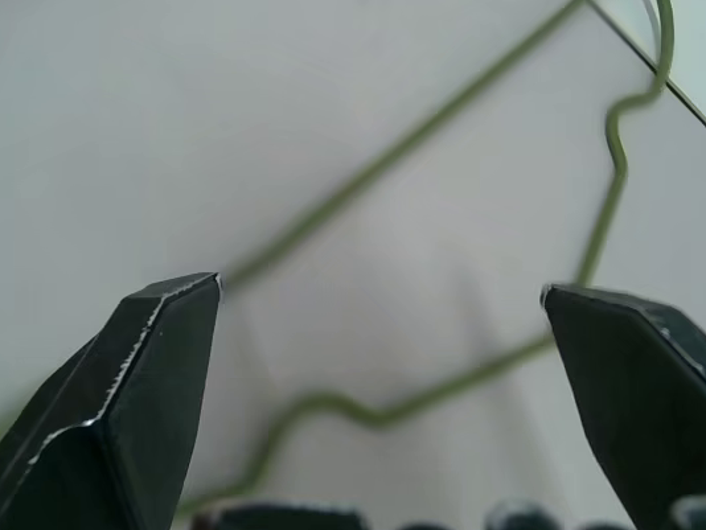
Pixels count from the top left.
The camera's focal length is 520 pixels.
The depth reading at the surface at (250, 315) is 0.13 m.
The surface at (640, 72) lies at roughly 0.20 m from the camera.
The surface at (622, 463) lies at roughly 0.08 m from the camera.
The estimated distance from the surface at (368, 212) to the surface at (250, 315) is 0.05 m.
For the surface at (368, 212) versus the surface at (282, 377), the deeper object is the surface at (368, 212).
